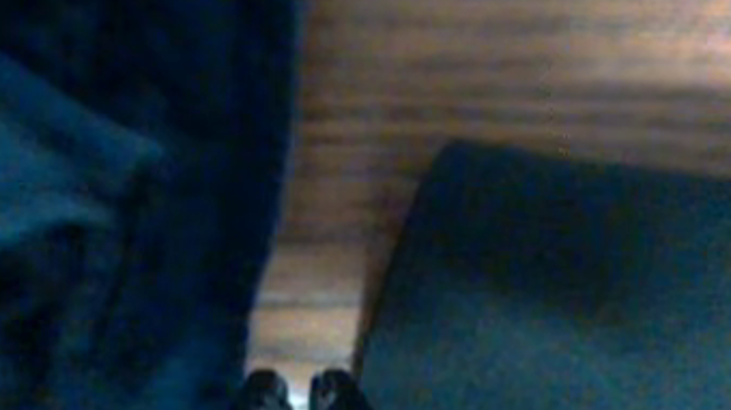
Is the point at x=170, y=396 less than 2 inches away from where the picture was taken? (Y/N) N
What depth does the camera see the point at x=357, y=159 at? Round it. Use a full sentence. Relative to the camera, the point at x=357, y=159 sits at a depth of 5 inches.
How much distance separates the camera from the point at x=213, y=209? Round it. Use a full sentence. Along the camera's viewing axis, the point at x=213, y=209 is 5 inches out.
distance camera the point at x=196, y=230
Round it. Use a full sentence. The point at x=196, y=230 lies at roughly 5 inches from the camera.
